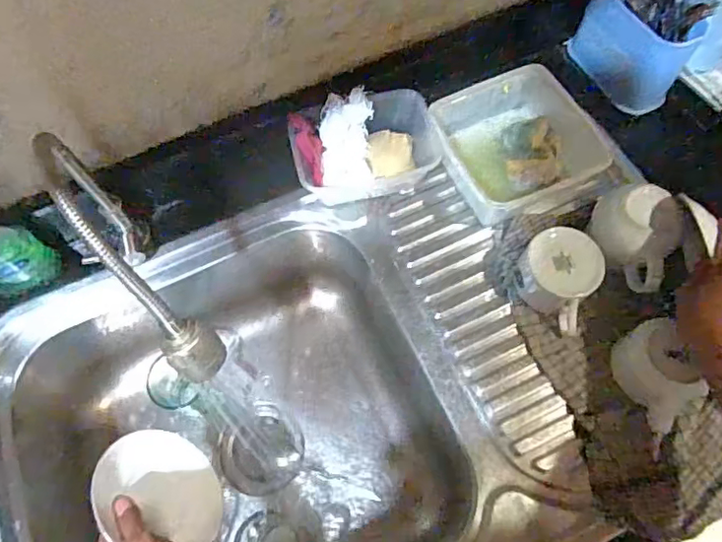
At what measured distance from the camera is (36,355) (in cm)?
71.4

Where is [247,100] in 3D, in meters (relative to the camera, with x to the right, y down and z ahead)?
(-0.137, -0.207, 0.665)

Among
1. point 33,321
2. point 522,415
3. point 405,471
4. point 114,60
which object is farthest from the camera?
point 405,471

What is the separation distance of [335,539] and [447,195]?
1.537ft

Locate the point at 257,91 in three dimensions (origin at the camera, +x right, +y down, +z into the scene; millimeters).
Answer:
(-125, -217, 662)

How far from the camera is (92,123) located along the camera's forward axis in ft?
1.980

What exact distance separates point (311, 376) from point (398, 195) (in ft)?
0.992

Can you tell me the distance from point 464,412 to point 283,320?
1.121 ft

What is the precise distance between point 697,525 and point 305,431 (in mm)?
467

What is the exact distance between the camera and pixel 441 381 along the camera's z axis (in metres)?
0.654

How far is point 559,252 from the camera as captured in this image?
2.063 ft

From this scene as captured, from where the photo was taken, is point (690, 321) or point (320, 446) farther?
point (320, 446)

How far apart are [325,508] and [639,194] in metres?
0.550

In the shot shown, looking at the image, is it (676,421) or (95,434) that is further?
(95,434)

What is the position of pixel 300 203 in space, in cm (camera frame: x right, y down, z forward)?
(-7.9, -8.9, 73.6)

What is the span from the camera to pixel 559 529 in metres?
0.589

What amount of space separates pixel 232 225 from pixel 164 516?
33.8cm

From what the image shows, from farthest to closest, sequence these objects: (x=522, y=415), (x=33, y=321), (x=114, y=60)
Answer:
(x=33, y=321) → (x=522, y=415) → (x=114, y=60)

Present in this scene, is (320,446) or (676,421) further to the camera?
(320,446)

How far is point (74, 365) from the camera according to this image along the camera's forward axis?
762 mm

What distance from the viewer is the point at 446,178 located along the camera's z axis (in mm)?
743

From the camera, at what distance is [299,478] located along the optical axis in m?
0.795

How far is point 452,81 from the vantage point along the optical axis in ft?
2.510
